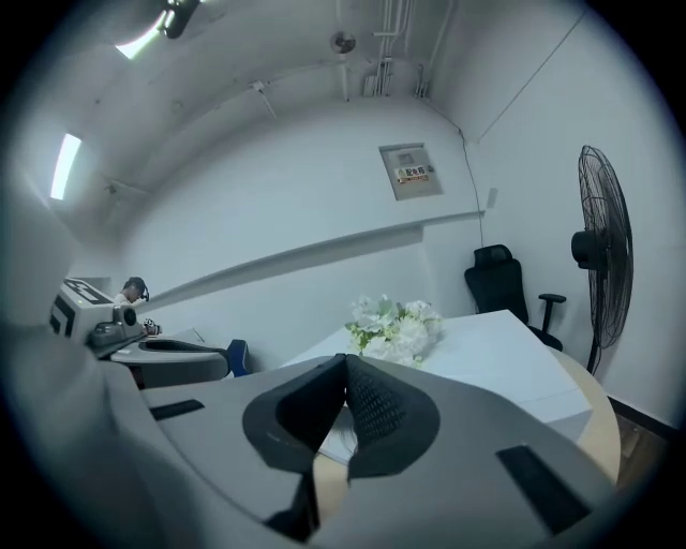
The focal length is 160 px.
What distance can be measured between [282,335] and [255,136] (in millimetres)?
2033

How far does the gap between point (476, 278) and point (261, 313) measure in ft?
6.232

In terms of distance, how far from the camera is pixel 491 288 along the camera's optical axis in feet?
3.380

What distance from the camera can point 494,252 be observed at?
103.8 cm

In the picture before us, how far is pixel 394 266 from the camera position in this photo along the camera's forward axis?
1341 millimetres

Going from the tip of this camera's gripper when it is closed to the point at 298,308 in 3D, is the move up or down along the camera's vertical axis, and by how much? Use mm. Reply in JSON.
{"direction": "down", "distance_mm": 227}

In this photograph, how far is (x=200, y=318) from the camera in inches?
56.94

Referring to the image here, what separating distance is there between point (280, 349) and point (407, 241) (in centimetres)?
152.5

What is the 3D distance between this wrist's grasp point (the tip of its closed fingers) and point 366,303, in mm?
155

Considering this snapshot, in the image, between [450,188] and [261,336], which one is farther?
[261,336]

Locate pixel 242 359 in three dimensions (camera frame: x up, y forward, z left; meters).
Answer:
(-0.657, 1.072, 0.815)

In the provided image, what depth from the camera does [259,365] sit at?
1428mm

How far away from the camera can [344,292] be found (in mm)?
1363

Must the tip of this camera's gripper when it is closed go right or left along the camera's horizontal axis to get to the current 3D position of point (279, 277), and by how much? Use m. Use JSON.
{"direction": "left", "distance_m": 0.588}

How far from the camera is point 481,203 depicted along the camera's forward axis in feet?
3.726

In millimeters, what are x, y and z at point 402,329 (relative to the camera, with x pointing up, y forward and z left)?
(-76, 219, -81)

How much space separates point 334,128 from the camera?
3.967 feet

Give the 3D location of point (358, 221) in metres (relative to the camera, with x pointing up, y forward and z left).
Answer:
(0.428, 1.217, -0.097)

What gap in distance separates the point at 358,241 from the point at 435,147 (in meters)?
1.191

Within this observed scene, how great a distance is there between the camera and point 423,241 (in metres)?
1.293

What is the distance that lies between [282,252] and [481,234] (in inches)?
69.02

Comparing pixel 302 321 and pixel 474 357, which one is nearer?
pixel 474 357

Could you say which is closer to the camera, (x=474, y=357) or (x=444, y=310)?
(x=474, y=357)

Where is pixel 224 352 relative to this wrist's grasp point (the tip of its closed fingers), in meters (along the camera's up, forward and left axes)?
(-0.021, 0.022, 0.112)

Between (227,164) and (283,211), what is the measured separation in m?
0.942
